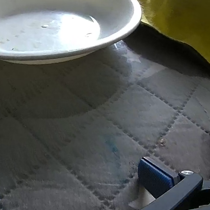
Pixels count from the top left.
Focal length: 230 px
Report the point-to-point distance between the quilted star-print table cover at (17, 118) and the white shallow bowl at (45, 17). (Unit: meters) About 0.167 metres.
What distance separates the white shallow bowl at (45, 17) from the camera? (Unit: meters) About 0.284 metres.
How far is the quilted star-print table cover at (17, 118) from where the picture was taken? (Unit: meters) About 0.179 metres.
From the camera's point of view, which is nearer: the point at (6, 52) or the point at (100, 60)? The point at (6, 52).
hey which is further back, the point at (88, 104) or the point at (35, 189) The point at (88, 104).
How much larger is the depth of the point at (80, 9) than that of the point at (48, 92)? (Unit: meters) About 0.100 metres.
